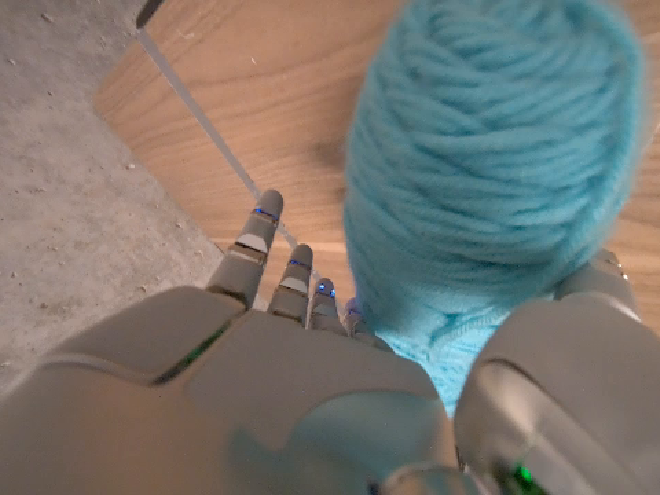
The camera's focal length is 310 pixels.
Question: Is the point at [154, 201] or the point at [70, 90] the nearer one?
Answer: the point at [70, 90]

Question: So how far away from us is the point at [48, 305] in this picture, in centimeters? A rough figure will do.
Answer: approx. 42cm

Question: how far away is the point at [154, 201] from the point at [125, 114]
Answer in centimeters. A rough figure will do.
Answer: approx. 12cm

